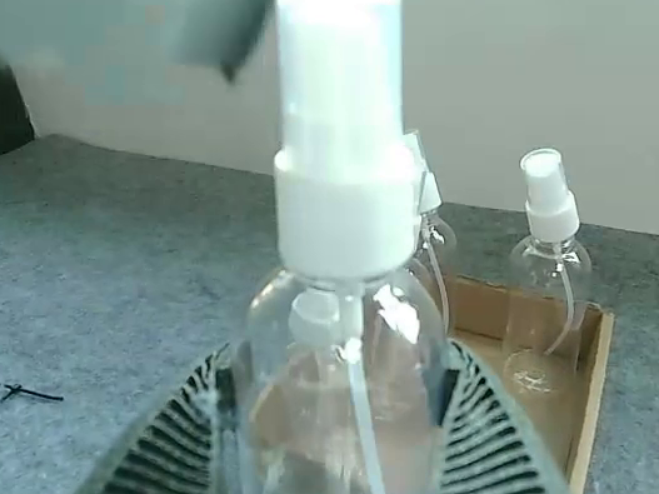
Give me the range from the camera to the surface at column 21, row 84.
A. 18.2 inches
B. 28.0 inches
B
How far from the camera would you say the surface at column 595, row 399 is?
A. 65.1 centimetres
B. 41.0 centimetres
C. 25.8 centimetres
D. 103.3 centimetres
C
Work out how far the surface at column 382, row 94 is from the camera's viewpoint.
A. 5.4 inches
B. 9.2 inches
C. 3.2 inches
C
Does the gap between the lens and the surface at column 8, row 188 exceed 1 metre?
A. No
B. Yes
A
